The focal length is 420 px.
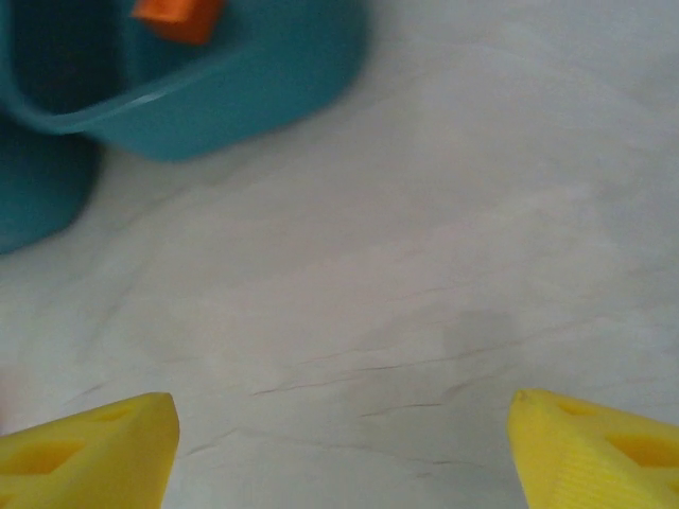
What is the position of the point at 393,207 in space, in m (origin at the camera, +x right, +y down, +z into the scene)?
(0.025, -0.021, 0.178)

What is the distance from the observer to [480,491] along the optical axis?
0.15 metres

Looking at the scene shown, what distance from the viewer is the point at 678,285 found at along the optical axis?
0.462 feet

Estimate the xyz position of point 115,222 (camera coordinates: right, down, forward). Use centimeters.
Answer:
(-11.9, -1.8, 22.5)

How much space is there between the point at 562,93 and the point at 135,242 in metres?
0.21

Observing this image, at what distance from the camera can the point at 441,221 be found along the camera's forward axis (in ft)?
0.56

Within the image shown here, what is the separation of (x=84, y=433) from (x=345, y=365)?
0.366 feet

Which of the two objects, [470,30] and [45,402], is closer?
[470,30]

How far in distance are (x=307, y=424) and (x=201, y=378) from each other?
0.06 metres

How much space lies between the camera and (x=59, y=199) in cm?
21.3

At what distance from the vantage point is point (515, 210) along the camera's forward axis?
0.16 metres

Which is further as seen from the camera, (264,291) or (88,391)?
(88,391)

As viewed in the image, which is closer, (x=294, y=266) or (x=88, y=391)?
(x=294, y=266)

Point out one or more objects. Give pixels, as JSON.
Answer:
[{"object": "orange lego", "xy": [175, 16]}]

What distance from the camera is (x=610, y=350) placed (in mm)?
144

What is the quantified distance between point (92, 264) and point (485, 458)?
8.34 inches

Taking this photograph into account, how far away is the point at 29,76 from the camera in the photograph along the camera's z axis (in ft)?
0.59

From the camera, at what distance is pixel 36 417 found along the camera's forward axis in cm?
21.7
